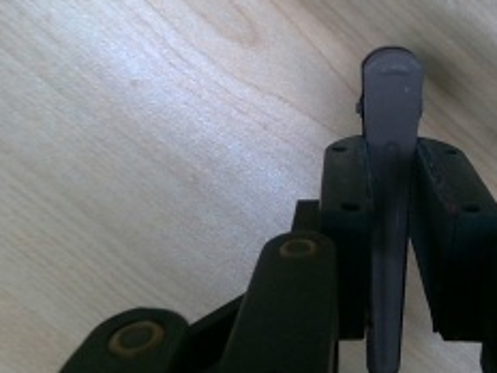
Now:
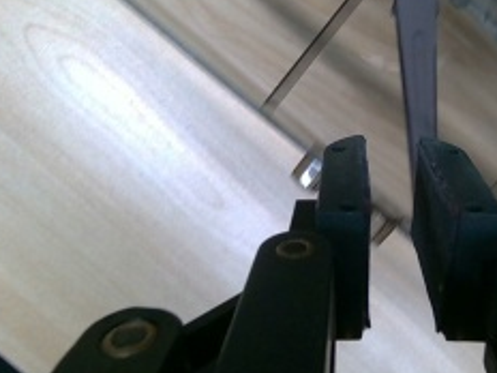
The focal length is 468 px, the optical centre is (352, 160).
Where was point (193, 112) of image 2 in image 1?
out of view
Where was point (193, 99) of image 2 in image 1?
out of view
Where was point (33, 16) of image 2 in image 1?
out of view
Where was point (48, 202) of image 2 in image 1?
out of view
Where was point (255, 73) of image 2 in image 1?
out of view
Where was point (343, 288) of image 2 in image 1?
on the gripper
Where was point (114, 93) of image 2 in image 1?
out of view
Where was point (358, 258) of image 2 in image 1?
on the gripper
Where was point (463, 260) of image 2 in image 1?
on the gripper
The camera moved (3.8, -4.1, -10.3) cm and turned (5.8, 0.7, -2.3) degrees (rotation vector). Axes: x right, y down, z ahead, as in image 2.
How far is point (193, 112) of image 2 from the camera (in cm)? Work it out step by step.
Same point in image 1: out of view, so can't triangulate
Depth by eye: about 22.0 cm
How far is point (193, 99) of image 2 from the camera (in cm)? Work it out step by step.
Same point in image 1: out of view, so can't triangulate
Depth by eye: about 22.0 cm
